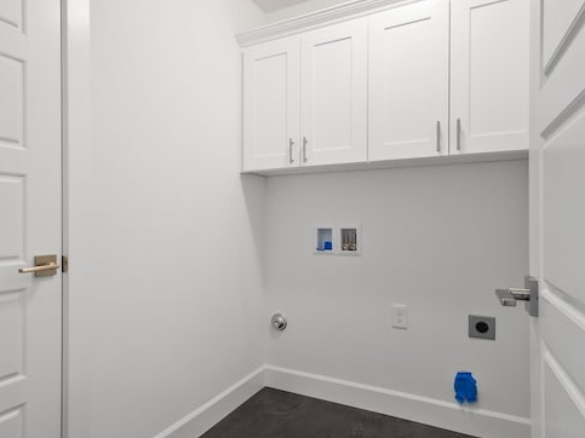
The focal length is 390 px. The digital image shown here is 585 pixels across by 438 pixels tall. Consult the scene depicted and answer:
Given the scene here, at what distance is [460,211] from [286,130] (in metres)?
1.02

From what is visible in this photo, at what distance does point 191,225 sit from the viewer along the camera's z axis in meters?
1.92

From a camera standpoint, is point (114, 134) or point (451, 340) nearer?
point (114, 134)

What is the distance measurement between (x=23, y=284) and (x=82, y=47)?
0.83 metres

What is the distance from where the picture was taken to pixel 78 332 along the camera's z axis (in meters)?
1.29

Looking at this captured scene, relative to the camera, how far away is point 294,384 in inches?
96.4

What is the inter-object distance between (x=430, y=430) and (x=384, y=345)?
460 millimetres

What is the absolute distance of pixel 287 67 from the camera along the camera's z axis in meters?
2.21

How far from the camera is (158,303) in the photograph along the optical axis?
1.70 m

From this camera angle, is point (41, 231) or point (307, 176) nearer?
point (41, 231)

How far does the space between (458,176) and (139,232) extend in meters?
1.62

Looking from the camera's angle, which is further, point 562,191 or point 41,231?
point 41,231

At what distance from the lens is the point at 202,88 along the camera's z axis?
200 centimetres

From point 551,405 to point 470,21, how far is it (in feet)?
5.36

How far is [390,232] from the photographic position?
89.3 inches

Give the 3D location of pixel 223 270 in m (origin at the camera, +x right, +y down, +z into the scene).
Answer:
(-0.39, 0.29, 2.17)

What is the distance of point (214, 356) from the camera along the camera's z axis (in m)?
2.08

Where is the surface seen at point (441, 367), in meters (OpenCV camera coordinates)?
(0.78, 0.79, 2.14)

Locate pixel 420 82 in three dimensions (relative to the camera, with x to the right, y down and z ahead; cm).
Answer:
(60, -65, 193)

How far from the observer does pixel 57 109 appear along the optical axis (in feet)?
4.07

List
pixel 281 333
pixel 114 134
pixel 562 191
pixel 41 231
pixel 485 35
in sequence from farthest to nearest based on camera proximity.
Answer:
pixel 281 333
pixel 485 35
pixel 114 134
pixel 41 231
pixel 562 191

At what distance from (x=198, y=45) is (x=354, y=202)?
1.22 metres

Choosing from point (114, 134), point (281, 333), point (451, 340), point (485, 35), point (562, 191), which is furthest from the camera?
point (281, 333)
